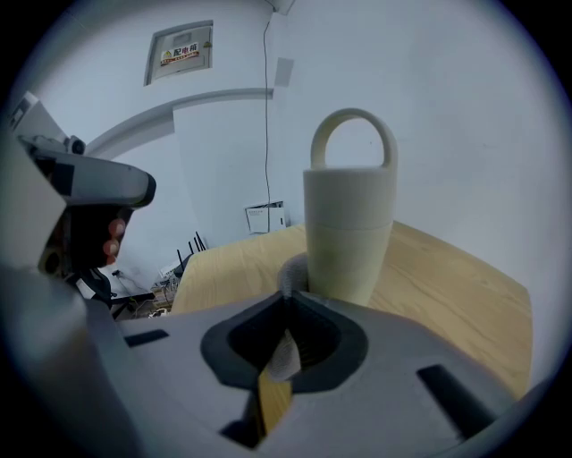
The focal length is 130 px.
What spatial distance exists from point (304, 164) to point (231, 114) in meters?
0.570

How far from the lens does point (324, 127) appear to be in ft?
0.245

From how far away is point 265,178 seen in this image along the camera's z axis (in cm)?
90.8

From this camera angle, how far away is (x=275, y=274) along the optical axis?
0.241 m

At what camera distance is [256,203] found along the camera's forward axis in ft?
3.113

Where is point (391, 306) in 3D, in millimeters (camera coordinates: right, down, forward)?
(147, 115, 144)

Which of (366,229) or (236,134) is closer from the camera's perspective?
(366,229)

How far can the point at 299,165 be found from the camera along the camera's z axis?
82.6 centimetres

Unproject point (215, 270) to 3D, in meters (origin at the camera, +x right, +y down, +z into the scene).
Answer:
(-0.153, 0.099, 0.264)

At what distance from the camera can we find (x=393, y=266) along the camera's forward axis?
20.9 centimetres

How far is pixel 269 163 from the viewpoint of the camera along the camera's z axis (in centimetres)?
88.4

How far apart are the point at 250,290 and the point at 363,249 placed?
20.0 centimetres

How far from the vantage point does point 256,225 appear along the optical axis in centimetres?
96.4

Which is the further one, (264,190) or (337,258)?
(264,190)

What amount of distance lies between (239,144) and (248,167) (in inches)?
6.42

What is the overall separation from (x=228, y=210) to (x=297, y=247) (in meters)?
0.736

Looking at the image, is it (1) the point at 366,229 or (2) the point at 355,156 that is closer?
(1) the point at 366,229

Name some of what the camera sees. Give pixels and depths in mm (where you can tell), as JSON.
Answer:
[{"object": "cloth", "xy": [291, 271]}, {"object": "container", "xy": [349, 223], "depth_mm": 66}]
